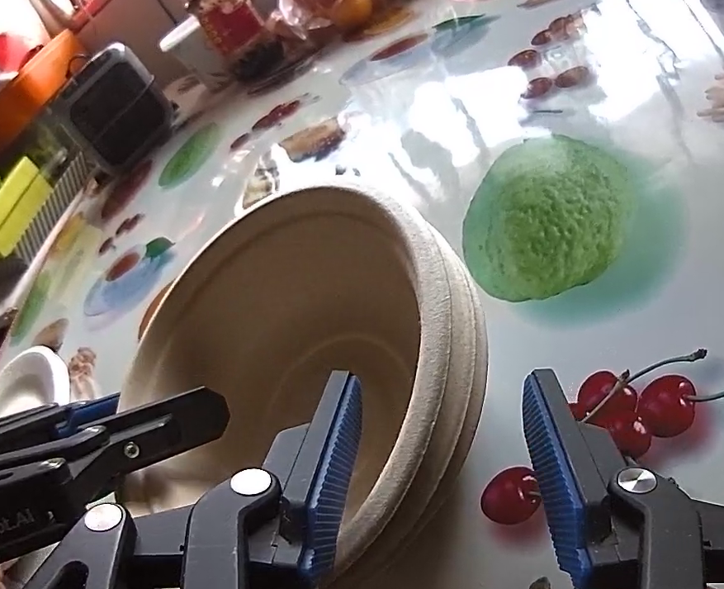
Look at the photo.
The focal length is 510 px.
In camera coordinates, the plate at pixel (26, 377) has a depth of 336 mm.
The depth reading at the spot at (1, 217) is 620 mm.
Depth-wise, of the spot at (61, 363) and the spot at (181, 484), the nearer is the spot at (181, 484).
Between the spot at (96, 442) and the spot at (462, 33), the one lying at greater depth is the spot at (462, 33).
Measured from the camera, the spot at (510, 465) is 141 mm away.
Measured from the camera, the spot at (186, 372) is 177 mm away.
